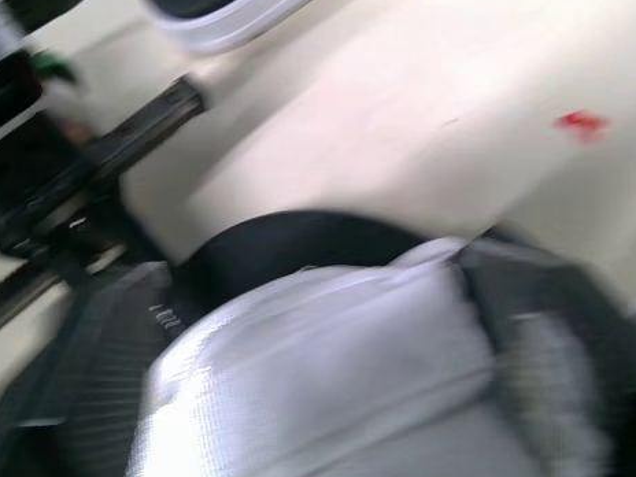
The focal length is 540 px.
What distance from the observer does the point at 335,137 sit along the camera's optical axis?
0.708 feet

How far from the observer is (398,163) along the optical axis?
0.660ft

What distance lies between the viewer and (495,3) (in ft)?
0.72

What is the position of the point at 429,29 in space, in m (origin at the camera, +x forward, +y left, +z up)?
(0.224, -0.046, 0.087)

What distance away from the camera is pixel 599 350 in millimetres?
72

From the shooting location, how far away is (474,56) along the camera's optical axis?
21.1cm

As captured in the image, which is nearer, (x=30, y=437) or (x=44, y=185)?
(x=30, y=437)

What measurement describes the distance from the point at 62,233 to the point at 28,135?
3.2 centimetres

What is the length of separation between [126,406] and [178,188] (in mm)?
162

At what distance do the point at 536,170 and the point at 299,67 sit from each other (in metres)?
0.11

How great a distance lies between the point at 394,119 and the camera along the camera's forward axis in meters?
0.21

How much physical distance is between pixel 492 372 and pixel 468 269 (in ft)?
0.07

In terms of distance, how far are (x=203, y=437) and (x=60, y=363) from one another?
0.04 metres

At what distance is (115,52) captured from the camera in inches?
11.24

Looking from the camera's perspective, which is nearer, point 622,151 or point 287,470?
point 287,470

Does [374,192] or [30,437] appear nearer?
[30,437]

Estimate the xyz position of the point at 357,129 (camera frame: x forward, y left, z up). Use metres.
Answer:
(0.214, -0.015, 0.043)

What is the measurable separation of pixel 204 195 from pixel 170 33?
0.08 m

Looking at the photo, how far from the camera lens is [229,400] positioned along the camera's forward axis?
0.338 feet

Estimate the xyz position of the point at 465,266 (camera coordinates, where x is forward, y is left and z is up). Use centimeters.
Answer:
(9.6, -2.6, -0.5)

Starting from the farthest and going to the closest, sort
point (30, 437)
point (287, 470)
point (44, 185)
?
1. point (44, 185)
2. point (287, 470)
3. point (30, 437)

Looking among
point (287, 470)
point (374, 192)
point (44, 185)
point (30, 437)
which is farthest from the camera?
point (374, 192)

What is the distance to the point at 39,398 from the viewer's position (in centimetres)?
6.4
